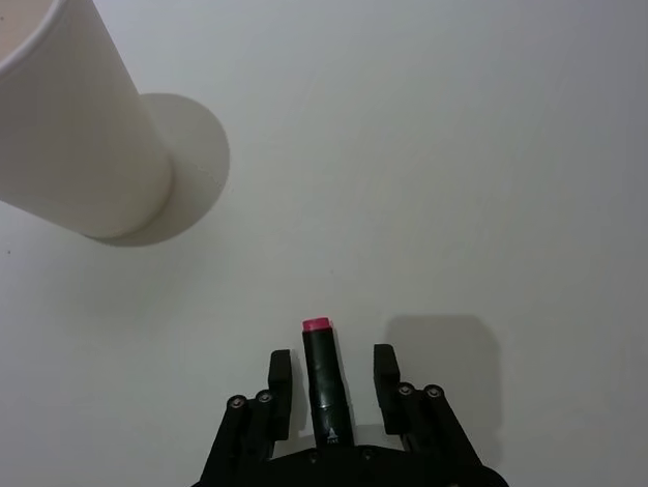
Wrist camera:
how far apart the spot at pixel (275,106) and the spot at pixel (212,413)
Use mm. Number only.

170

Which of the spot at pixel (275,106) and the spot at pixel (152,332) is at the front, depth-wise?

spot at pixel (152,332)

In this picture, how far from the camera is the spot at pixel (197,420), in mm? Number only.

184

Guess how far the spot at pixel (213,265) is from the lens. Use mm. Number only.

208

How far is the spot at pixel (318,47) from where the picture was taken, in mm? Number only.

255

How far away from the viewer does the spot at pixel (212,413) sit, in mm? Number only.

184

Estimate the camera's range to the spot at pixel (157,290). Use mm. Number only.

204

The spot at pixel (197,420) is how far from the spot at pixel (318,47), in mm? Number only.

223

